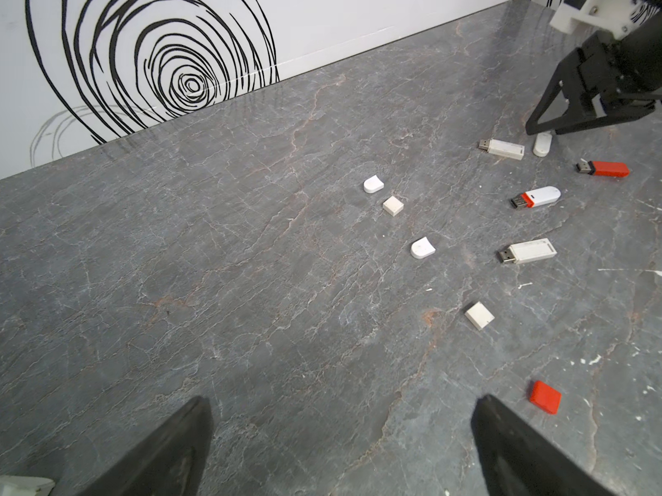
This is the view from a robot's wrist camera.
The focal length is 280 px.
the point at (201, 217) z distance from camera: 33.1 cm
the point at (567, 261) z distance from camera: 27.0 cm
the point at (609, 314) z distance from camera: 24.0 cm
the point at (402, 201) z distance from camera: 32.4 cm
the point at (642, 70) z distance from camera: 24.5 cm
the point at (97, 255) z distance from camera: 31.2 cm
